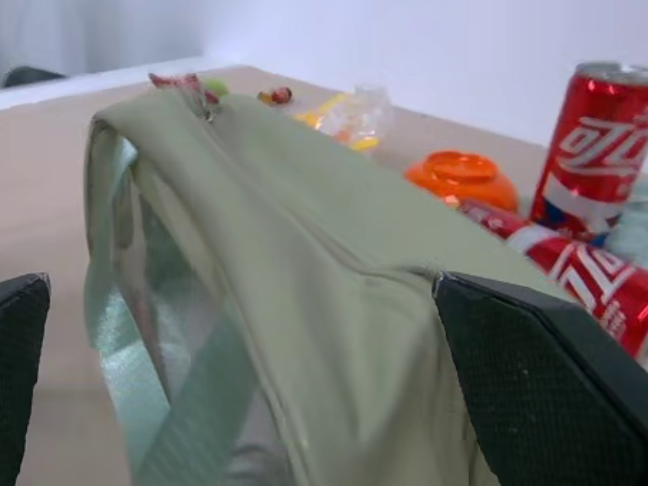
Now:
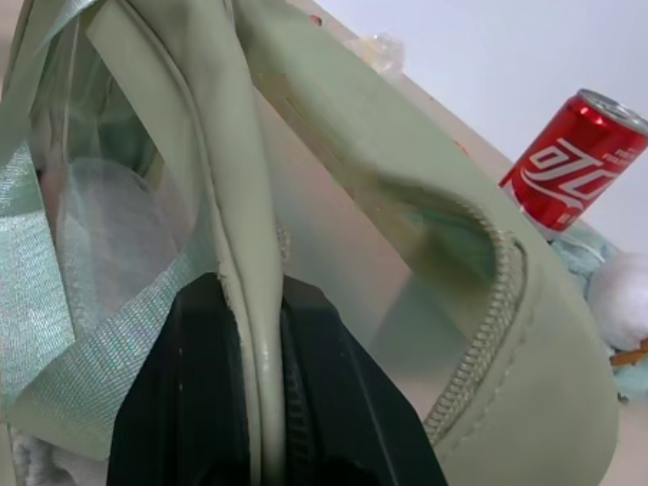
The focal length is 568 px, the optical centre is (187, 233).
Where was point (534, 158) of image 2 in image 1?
[564, 145]
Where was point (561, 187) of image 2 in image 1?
[605, 161]
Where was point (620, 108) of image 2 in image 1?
[625, 69]
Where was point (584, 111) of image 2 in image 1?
[591, 86]
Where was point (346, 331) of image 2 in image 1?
on the gripper
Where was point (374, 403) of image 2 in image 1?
on the gripper
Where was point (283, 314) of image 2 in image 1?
on the gripper
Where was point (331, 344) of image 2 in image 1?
on the gripper
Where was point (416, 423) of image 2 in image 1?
on the gripper
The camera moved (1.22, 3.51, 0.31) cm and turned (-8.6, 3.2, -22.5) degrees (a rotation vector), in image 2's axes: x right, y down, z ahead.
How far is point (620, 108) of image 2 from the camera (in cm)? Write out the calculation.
In image 1: (625, 69)
Lens distortion: small
Without the rotation = (625, 69) rotated by (8.6, -3.2, 22.5) degrees = (634, 160)
Shift in y = 160 - 108 = 52 px
Pixels from centre = 160 - 233 = -73 px
Depth = (focal length × move down - pixels from centre × move ahead) / shift = (568 × 3.51 - (-73) × 0.31) / 52 = (1993.68 - (-22.63)) / 52 = 2016.31 / 52 = 38.8 cm
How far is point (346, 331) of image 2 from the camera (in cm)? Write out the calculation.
In image 1: it moves with the camera, so can't triangulate
Depth by eye ≈ 7.2 cm
